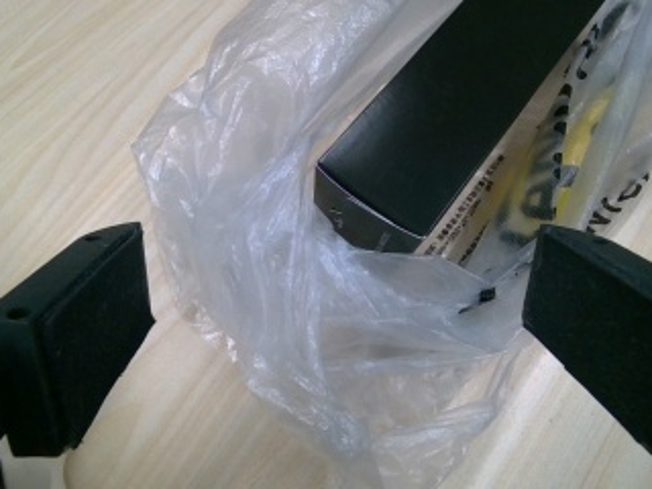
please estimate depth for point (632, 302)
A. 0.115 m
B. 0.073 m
B.
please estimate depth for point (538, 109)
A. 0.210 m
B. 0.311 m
A.
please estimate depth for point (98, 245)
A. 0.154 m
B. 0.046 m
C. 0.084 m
C.
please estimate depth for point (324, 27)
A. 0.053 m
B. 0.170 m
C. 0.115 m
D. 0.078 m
B.
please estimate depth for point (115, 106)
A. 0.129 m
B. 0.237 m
B.
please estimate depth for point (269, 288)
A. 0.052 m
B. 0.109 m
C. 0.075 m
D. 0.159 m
D.
